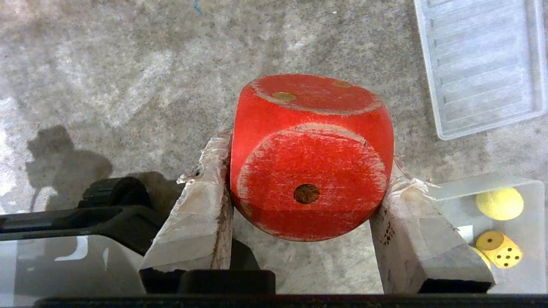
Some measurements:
Judging by depth only, is the surface at x=485, y=223 nearer to the viewer than the surface at x=539, y=222? Return JSON. Answer: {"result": false}
Camera-to-yellow die at x=500, y=249 range? (Unit: cm) Return JSON. Answer: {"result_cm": 48.6}
Is it more than 20 centimetres from the camera to the surface at x=432, y=119? Return JSON. Answer: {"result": true}
Using depth, how far is the surface at x=432, y=119 from the yellow die at x=500, y=249? (Unit: cm) Return JSON. Answer: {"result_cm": 26.4}
What is the depth value of the surface at x=144, y=54? (Unit: cm) Return JSON. Answer: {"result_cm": 49.7}
Find the distance between the surface at x=415, y=84 and the camera. (Unit: cm) Return JSON. Answer: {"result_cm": 47.7}
